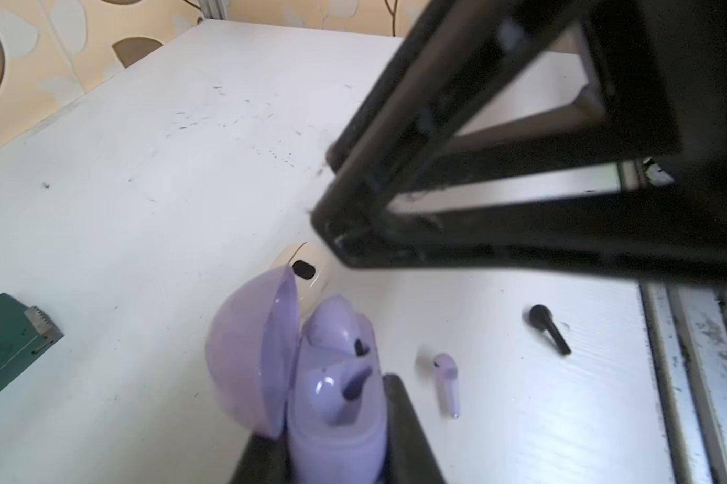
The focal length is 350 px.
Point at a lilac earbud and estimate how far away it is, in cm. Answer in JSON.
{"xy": [445, 369], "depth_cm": 22.3}
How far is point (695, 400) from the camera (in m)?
0.209
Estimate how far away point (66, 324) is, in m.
0.269
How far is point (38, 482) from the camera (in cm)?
20.3
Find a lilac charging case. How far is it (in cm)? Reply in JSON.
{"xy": [347, 437], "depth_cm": 6.3}
